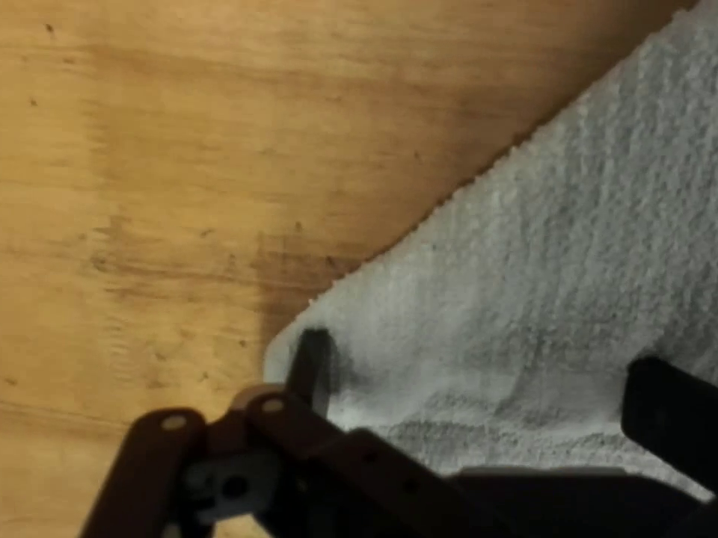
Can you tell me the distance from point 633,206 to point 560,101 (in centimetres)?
2.9

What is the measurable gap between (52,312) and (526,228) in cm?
14.6

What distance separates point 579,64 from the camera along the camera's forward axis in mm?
119

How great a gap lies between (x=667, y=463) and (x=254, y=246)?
5.04 inches

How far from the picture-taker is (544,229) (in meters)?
0.129

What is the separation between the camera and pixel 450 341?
145 millimetres

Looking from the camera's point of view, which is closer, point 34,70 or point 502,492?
point 502,492

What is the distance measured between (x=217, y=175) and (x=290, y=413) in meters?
0.069

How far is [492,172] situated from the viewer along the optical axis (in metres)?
0.130

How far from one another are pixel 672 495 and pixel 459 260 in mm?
67

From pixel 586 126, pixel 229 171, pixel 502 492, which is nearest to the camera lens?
pixel 502 492

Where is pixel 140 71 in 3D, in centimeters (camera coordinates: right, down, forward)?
(-5.5, -5.0, 14.0)

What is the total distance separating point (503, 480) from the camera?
0.094m

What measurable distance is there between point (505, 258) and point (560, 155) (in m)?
0.027

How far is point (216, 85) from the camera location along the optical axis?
137mm

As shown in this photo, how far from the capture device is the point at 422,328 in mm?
144

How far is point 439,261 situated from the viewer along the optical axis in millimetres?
138

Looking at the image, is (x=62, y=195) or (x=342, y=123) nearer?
(x=342, y=123)

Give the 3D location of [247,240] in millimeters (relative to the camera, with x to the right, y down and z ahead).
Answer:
(-31, -8, 152)

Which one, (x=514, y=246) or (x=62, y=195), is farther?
(x=62, y=195)

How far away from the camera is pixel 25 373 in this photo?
7.44 inches

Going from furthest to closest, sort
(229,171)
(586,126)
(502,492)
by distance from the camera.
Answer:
(229,171), (586,126), (502,492)

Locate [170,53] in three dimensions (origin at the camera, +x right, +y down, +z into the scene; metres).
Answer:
(-0.046, -0.053, 0.137)
